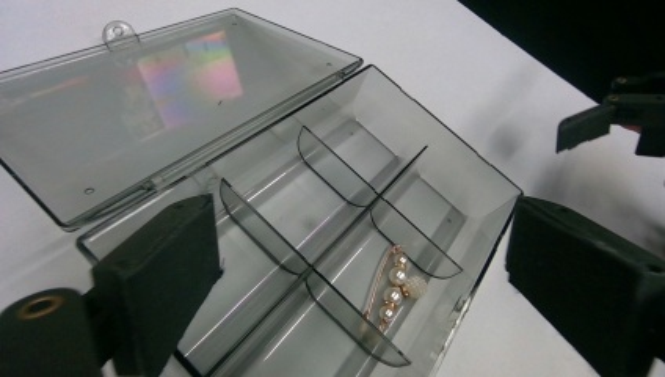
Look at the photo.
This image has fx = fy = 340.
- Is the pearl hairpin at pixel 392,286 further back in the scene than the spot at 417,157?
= no
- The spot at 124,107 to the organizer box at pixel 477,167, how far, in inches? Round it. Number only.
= 8
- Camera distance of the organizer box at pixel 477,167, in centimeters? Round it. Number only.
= 21
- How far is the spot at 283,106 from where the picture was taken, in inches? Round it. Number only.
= 7
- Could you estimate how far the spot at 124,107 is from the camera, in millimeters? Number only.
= 195
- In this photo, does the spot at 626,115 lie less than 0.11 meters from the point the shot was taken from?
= no
